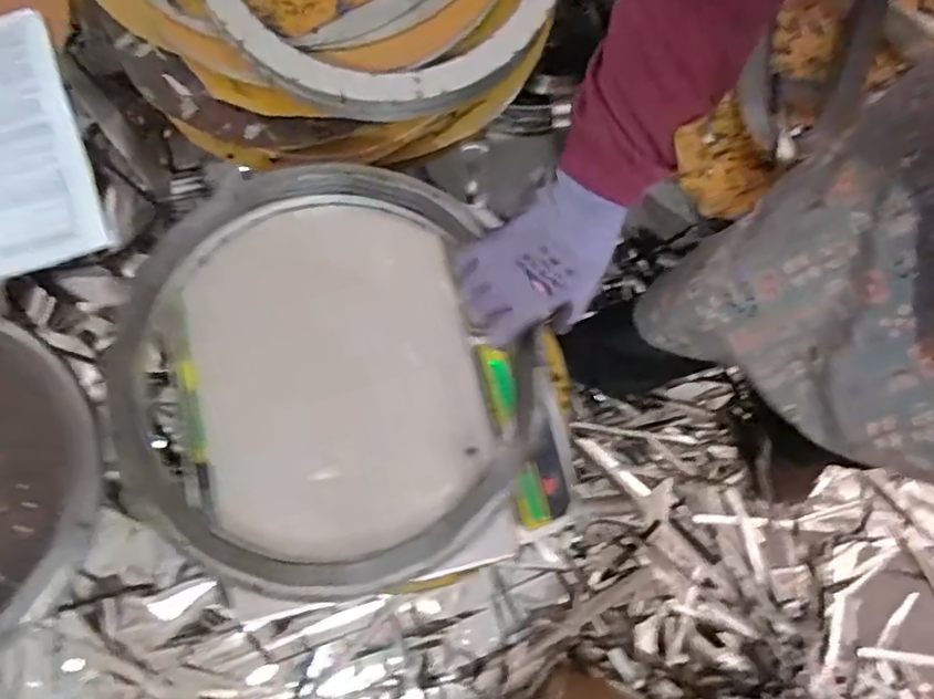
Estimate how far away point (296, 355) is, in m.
0.527
